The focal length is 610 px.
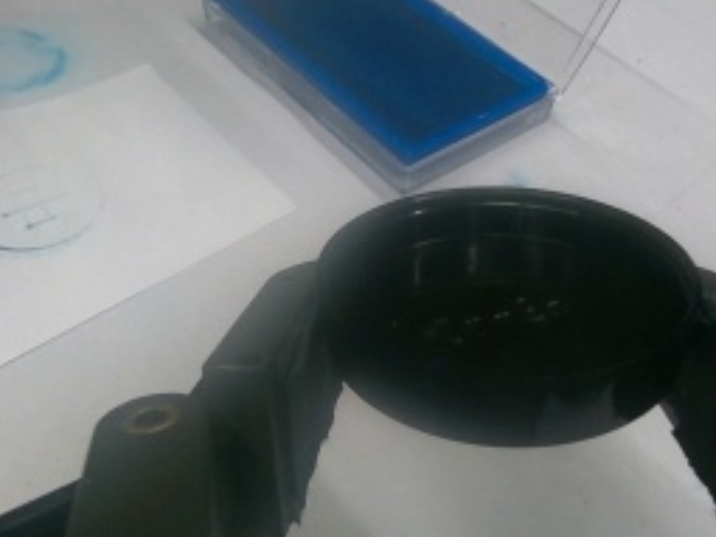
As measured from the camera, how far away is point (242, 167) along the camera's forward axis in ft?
0.766

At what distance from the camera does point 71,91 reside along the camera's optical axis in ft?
0.832

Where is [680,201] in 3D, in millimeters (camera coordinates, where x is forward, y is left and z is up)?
(237, -133, 28)

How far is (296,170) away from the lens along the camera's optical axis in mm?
234

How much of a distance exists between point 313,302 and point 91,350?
12.4cm

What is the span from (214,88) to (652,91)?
20.3 centimetres

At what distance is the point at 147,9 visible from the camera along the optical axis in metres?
0.293

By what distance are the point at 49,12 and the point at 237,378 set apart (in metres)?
0.277

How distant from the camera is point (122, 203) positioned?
21.9cm

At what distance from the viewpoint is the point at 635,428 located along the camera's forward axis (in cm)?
17.2

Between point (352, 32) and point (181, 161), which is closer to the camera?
point (181, 161)

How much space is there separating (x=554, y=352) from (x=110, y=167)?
0.623ft

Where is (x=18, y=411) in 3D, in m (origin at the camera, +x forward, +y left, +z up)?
(0.171, 0.087, -0.038)

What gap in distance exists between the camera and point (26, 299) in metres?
0.193

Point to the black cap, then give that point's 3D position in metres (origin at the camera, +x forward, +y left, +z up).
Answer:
[512,307], at (0.090, -0.023, -0.006)

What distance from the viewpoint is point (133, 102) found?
25.2 centimetres

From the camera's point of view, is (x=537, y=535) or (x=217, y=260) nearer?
(x=537, y=535)
